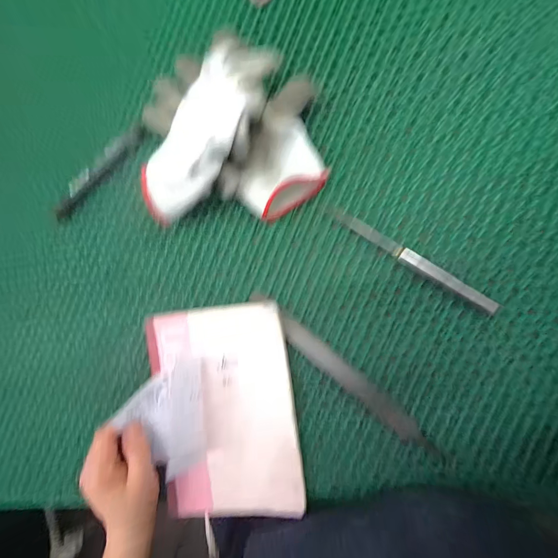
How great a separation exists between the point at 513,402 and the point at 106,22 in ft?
2.57

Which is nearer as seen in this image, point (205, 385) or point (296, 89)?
point (296, 89)

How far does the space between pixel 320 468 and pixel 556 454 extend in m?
0.21

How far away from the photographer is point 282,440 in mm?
298

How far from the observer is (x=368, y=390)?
29.5 centimetres

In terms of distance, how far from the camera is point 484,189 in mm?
277

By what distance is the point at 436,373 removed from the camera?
0.28 metres

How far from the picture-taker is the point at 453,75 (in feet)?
0.93

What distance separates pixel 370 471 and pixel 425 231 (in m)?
0.24

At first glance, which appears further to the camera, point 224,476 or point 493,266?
point 224,476

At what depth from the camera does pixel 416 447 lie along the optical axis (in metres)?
0.29

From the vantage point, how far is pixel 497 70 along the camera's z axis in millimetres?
276

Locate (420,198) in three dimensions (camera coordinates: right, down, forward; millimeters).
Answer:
(136, -77, 287)

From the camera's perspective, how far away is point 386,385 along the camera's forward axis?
0.29 m

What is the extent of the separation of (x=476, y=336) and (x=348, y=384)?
0.13 meters

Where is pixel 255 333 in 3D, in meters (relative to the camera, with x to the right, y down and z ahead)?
(-0.024, 0.056, 0.304)

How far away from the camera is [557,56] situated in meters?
0.27

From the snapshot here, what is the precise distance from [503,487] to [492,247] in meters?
0.21

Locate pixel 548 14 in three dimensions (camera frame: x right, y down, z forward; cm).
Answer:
(24.3, -23.8, 26.9)

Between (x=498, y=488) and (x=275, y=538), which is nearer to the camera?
(x=498, y=488)

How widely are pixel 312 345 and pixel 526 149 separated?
10.63 inches
